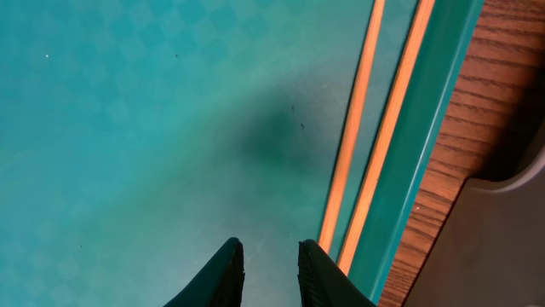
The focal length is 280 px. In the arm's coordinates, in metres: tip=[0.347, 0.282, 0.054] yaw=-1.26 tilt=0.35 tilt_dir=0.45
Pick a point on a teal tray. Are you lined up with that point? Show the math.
Teal tray: pixel (174, 97)
Where the gripper would land: (275, 207)
Offset right in the picture ≈ -0.055 m
Offset up in the picture ≈ 0.060 m
Picture right, in the arm's axes = (cos(yaw), sin(yaw)) = (cos(-1.26), sin(-1.26)) = (0.306, -0.952)
Picture up, in the arm's axes = (-sin(yaw), cos(yaw)) = (0.952, 0.306)
Move = offset right × picture right + offset up × picture up = -0.055 × (0.306, -0.952) + 0.060 × (0.952, 0.306) = (0.040, 0.071) m
New position = tip + move = (0.347, 0.282) + (0.040, 0.071) = (0.387, 0.353) m
Length of the move = √(0.040² + 0.071²) = 0.081 m
Lined up (within 0.02 m)? 0.081 ≥ 0.02, so no
